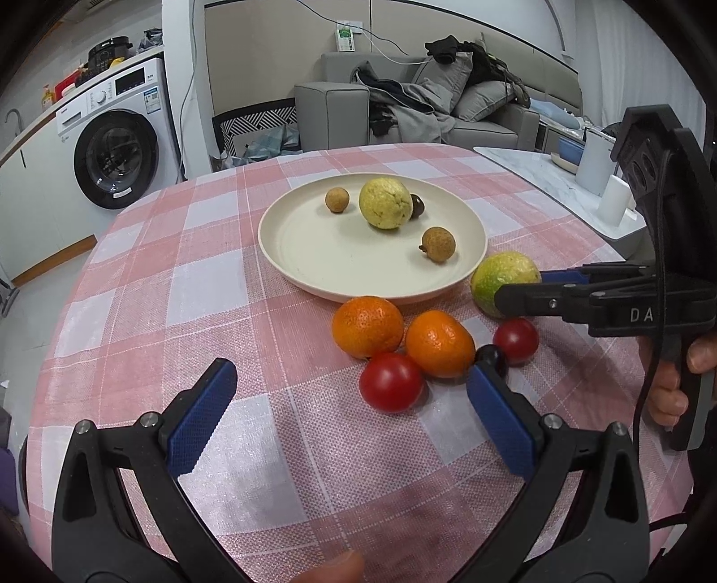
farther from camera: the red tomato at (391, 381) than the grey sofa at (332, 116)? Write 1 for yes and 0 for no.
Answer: 0
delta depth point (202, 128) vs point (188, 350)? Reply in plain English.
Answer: Depth-wise, point (202, 128) exceeds point (188, 350) by 79.5 cm.
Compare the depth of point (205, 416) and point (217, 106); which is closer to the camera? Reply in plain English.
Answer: Comparing how far point (205, 416) and point (217, 106) are from the camera, the nearer is point (205, 416).
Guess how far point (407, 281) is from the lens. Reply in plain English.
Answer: From the lens, point (407, 281) is about 20.5 cm away.
